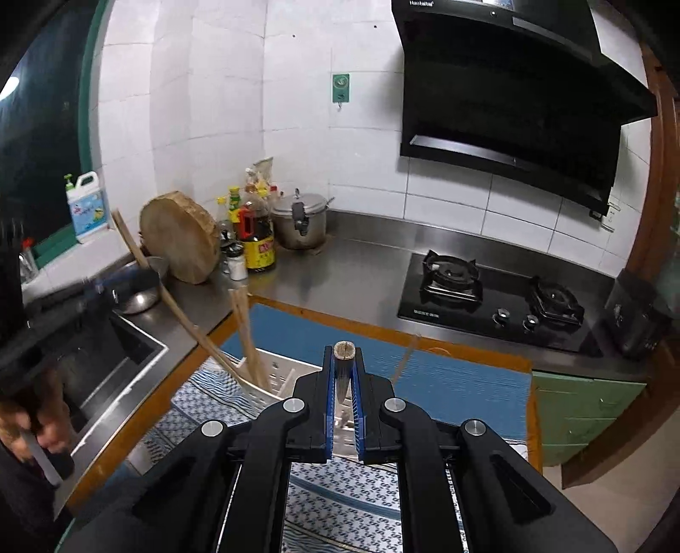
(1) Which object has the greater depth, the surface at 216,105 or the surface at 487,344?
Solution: The surface at 216,105, it's more distant.
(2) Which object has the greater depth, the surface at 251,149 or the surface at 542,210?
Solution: The surface at 251,149, it's more distant.
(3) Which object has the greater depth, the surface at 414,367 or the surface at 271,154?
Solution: The surface at 271,154, it's more distant.
